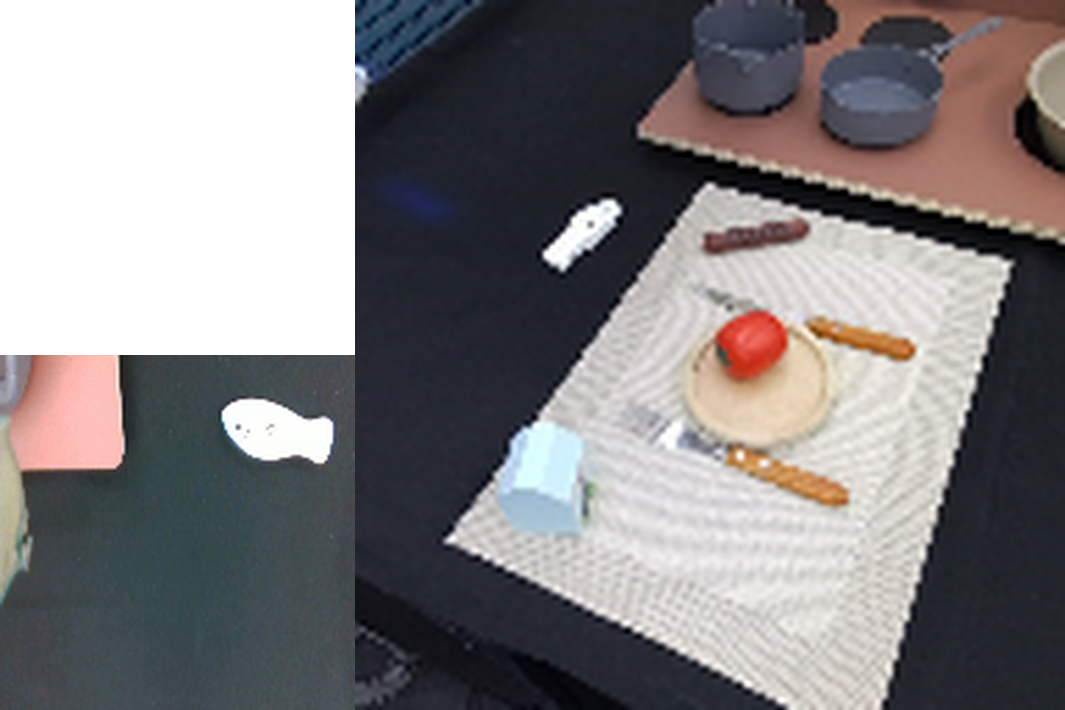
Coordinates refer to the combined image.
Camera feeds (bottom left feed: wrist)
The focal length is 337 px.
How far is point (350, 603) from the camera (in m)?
0.35
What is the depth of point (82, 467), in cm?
26.1
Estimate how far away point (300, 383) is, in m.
0.28
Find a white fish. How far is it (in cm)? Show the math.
Location: (278, 431)
Edge pixels: (225, 428), (330, 433)
Size in pixels = sqrt((330 - 225)^2 + (433 - 428)^2) = 105 px
Actual size: about 9.1 cm
Depth = focal length * actual size / size in pixels = 337 * 9.1 / 105 = 29.2 cm
